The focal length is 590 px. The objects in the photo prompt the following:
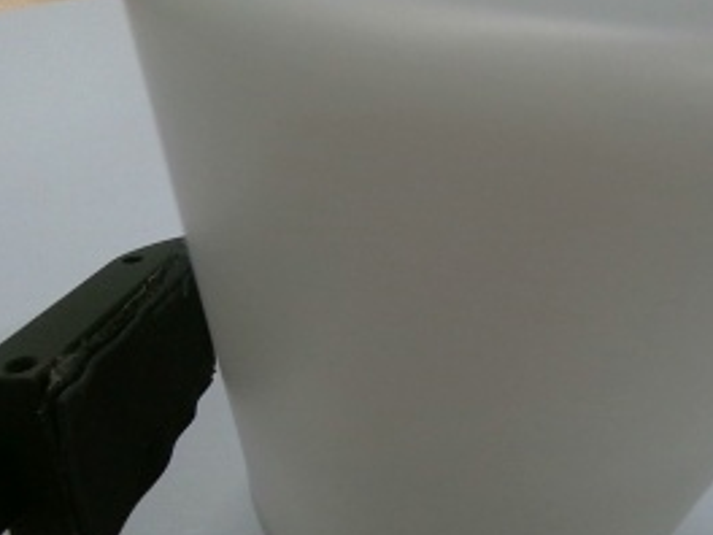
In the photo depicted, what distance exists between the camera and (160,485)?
0.469ft

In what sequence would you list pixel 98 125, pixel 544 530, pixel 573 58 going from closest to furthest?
pixel 573 58 → pixel 544 530 → pixel 98 125

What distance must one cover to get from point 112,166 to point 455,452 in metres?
0.208

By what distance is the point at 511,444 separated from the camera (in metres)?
0.061

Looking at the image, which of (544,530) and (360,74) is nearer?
(360,74)

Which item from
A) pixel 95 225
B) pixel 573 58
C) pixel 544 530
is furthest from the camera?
pixel 95 225

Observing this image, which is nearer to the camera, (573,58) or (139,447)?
(573,58)

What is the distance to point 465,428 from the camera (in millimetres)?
60

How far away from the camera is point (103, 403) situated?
0.240ft

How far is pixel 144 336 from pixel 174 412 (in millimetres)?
14

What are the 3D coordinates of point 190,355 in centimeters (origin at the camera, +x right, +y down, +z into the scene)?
(-2.3, 1.3, 8.8)

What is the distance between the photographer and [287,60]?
51 millimetres

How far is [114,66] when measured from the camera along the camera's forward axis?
0.294m

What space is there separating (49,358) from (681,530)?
0.133m

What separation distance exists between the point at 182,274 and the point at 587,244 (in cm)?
5.8

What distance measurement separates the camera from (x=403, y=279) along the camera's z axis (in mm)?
53

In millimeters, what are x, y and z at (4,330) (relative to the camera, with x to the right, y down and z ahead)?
(-98, 18, 178)

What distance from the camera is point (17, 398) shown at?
6.5 centimetres

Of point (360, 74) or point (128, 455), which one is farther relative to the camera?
point (128, 455)

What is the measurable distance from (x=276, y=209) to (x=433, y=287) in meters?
0.016

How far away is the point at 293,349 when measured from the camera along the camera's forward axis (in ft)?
0.207

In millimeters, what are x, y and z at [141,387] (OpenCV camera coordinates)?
(-27, 15, 79)

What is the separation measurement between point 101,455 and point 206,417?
83mm
